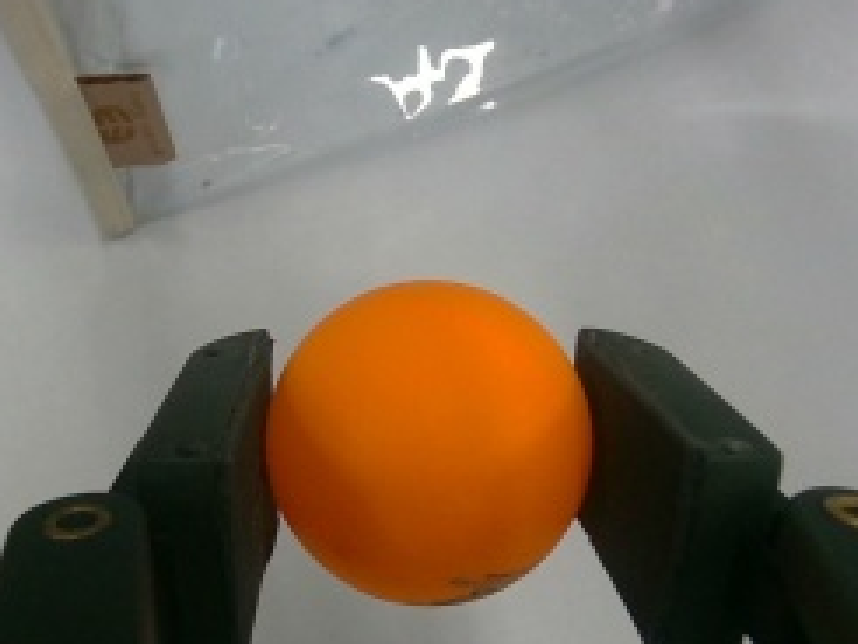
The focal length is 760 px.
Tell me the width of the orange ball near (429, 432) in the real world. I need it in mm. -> 40 mm
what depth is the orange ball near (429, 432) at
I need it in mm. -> 89 mm
